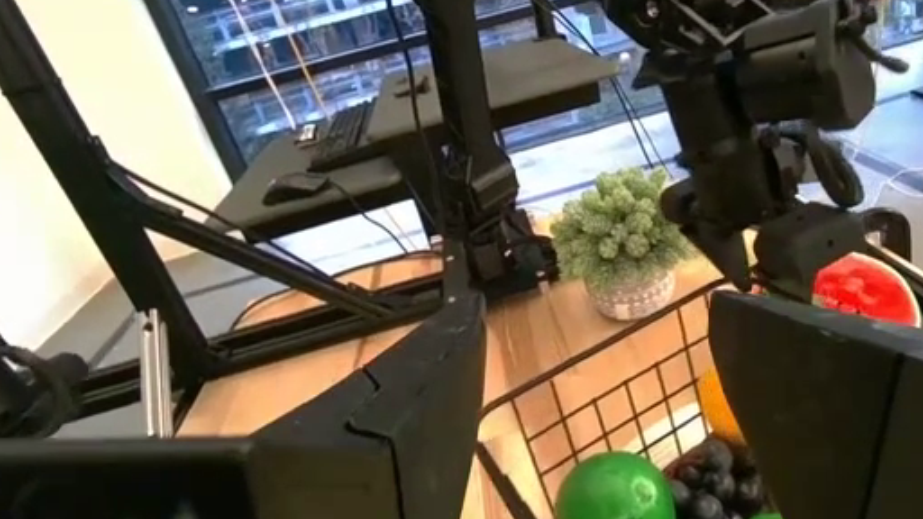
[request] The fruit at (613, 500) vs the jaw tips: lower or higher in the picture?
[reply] lower
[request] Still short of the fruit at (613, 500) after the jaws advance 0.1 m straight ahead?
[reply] yes
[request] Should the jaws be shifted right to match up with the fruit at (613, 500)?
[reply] yes
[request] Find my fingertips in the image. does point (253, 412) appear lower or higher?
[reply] lower
